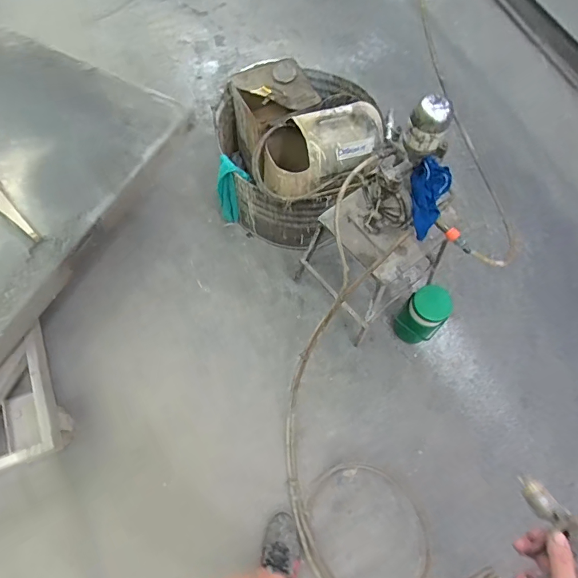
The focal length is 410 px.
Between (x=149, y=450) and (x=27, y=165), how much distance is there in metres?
0.910

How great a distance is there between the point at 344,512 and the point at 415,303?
2.073ft

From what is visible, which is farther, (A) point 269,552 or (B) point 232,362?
(B) point 232,362

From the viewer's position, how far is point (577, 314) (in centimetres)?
142.9

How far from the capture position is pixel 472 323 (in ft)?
4.656

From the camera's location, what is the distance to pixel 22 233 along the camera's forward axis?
1.033 m

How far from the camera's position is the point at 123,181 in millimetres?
1123

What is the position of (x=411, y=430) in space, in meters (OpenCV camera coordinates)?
(0.386, 0.443, 1.275)

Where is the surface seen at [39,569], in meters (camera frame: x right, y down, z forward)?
(-0.691, 0.779, 1.126)

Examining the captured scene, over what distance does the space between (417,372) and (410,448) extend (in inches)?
9.48

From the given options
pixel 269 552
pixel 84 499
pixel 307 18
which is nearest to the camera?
pixel 269 552

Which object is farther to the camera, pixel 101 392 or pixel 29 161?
pixel 101 392

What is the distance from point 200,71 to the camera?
182.6 cm

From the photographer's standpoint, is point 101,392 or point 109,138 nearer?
point 109,138

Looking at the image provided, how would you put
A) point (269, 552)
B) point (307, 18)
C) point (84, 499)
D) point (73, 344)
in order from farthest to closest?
1. point (307, 18)
2. point (73, 344)
3. point (84, 499)
4. point (269, 552)

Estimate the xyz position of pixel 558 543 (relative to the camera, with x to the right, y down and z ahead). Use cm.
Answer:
(30.5, 28.9, 45.9)

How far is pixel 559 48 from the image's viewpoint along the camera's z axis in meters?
1.588

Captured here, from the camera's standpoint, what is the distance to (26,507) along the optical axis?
117.2 cm

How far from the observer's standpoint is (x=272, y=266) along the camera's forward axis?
1.475 m

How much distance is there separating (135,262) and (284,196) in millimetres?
602

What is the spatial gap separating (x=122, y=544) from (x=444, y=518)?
92.4cm

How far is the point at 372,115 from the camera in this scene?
3.749 feet

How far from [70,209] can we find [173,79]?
3.267 ft
